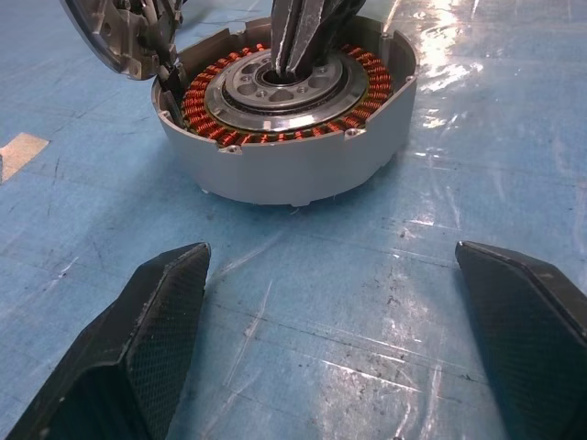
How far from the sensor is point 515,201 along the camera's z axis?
4.70 inches

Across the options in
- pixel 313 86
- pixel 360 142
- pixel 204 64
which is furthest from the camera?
pixel 204 64

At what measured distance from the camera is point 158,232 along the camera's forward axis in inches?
5.12

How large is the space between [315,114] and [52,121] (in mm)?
155

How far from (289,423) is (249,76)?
0.114 meters

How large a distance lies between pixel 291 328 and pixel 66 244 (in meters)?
0.091

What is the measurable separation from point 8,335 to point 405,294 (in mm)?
122

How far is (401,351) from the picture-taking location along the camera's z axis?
94 millimetres

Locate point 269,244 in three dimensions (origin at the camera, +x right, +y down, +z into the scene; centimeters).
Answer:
(-0.8, 0.7, 12.1)

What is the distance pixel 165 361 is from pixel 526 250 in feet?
0.339

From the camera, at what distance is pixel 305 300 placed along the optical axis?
0.107 metres

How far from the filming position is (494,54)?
0.588 ft

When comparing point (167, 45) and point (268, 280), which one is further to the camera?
point (167, 45)

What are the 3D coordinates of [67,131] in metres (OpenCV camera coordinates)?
(-0.115, -0.046, 0.181)

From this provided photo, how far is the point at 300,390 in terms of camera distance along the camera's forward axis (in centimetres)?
9.1

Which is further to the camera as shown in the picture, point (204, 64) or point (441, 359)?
point (204, 64)

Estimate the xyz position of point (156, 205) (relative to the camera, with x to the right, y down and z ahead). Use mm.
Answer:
(-53, -6, 139)

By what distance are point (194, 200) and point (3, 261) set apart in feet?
0.239

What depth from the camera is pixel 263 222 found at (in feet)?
0.416

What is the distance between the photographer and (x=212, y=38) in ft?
0.492

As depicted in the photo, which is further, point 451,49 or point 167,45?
point 451,49

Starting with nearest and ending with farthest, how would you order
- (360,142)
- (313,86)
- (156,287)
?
(156,287) < (360,142) < (313,86)

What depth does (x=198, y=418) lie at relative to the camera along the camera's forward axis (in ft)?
0.292
